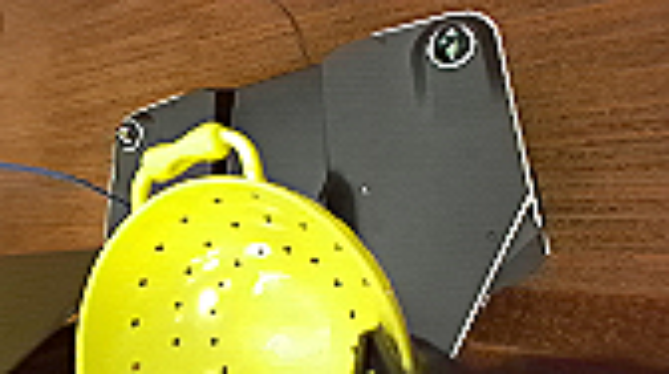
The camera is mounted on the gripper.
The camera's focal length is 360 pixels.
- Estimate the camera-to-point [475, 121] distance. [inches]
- I'd estimate 16.2 inches.
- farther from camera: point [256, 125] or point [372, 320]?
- Point [256, 125] is deeper.
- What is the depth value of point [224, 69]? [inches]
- The camera is 28.4 inches from point [224, 69].
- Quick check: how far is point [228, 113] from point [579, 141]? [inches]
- Roughly 20.3 inches in a straight line.
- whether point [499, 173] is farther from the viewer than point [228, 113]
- no
